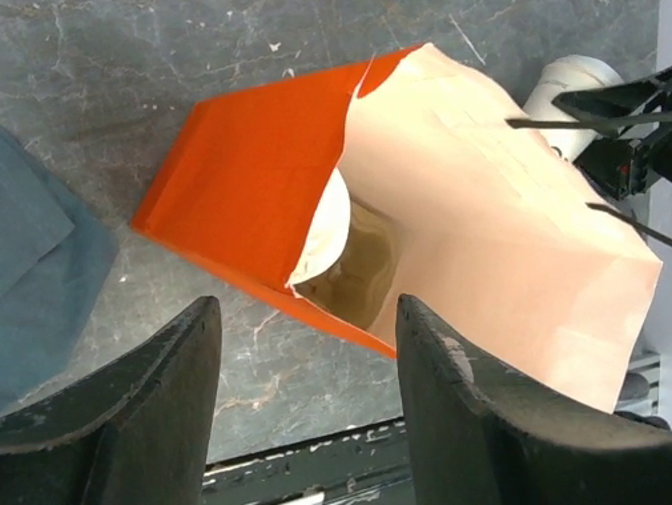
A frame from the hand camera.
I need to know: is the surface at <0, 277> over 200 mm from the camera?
Yes

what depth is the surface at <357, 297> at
~507 mm

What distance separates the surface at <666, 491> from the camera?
~43 mm

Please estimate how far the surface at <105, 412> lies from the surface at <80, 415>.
~3 mm

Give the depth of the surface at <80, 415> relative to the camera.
~76 mm

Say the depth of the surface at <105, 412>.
~76 mm

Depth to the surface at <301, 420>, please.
~530 mm

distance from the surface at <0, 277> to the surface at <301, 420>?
~285 mm

